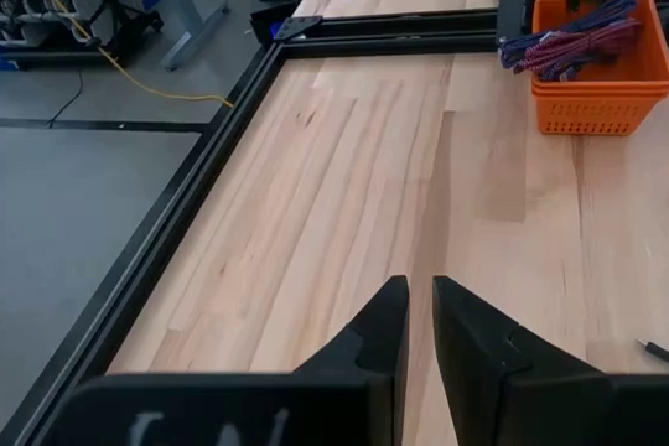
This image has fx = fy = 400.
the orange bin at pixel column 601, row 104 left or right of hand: right
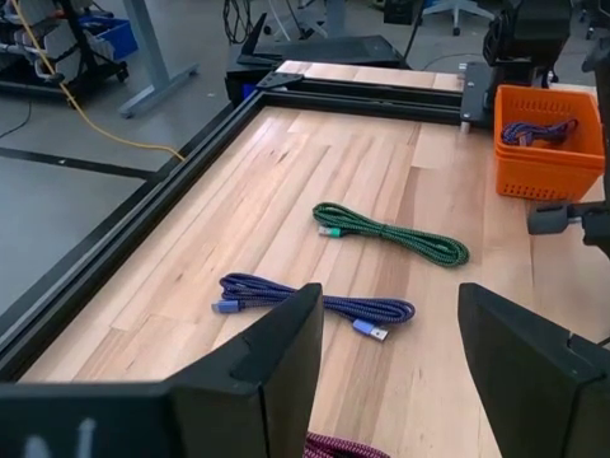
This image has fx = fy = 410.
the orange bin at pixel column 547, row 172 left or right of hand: right
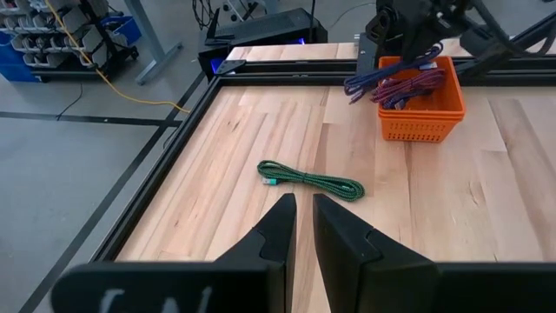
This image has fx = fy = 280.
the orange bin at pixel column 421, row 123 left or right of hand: right
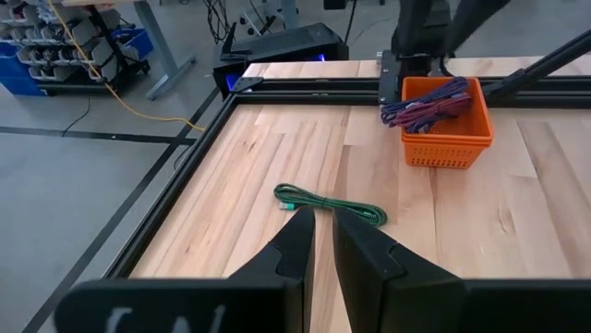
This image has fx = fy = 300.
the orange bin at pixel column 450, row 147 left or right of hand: right
